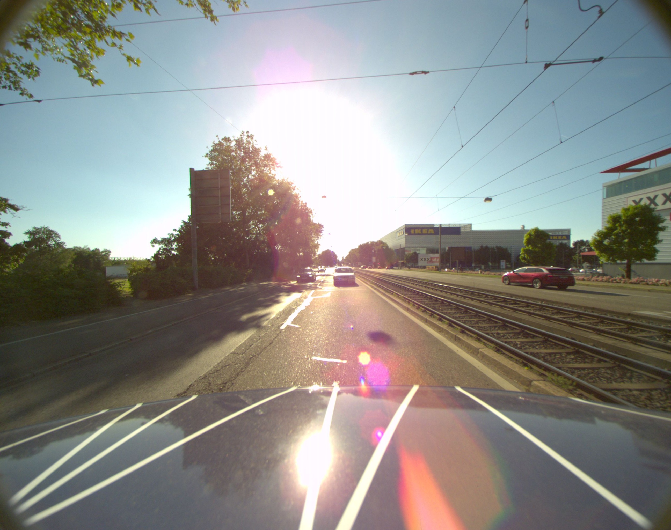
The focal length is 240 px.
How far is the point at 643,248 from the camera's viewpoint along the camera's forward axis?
2056 centimetres

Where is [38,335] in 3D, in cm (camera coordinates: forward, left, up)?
(595, 753, -172)

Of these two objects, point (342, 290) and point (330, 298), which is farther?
point (342, 290)

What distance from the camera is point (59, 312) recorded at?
7.32 metres

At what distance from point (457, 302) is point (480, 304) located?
95 cm

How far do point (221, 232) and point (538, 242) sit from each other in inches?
1599

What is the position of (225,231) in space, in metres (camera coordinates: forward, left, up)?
(25.39, 12.00, 3.89)

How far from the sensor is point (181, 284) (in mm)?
13237

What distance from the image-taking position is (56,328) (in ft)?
21.7

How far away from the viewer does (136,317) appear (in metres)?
7.96

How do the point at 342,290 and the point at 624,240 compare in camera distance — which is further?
the point at 624,240

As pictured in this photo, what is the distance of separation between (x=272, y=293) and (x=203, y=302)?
4484 mm

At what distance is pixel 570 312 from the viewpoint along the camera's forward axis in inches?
344

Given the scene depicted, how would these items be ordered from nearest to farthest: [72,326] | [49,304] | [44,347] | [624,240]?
[44,347] → [72,326] → [49,304] → [624,240]

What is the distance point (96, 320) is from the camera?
7611 mm

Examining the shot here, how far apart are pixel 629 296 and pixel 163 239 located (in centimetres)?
3380

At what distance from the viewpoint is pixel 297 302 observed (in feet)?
35.0

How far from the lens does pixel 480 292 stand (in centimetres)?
1478

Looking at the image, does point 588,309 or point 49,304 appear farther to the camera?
point 588,309

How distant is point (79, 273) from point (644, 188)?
94.7 meters

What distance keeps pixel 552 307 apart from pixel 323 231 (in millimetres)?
56394

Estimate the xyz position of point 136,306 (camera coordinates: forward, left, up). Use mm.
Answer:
(10429, 8878, -1692)

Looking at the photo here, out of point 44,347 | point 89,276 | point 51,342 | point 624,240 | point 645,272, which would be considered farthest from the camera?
point 645,272
